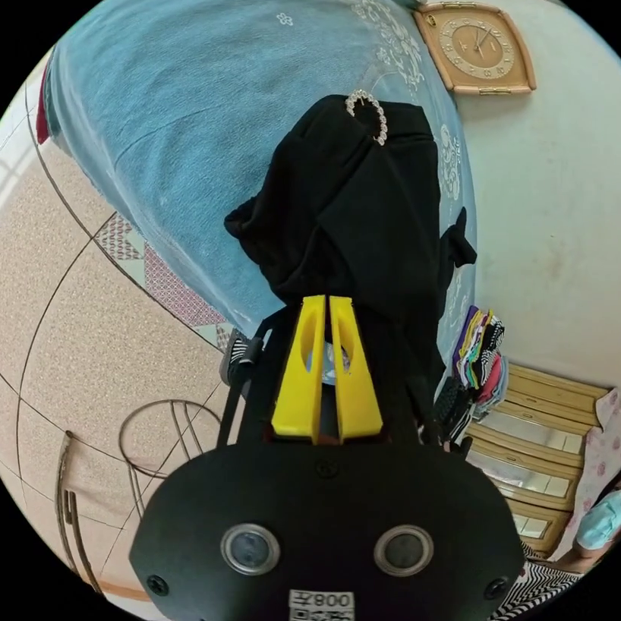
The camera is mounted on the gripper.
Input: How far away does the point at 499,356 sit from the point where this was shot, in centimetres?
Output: 117.1 centimetres
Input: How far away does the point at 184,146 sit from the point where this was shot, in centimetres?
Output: 10.4 centimetres
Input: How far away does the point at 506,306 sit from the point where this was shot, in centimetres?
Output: 108.3 centimetres
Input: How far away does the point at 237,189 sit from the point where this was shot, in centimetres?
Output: 13.9 centimetres
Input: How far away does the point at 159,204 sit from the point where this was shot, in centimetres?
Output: 12.0 centimetres
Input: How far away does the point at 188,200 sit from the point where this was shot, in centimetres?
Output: 12.5 centimetres
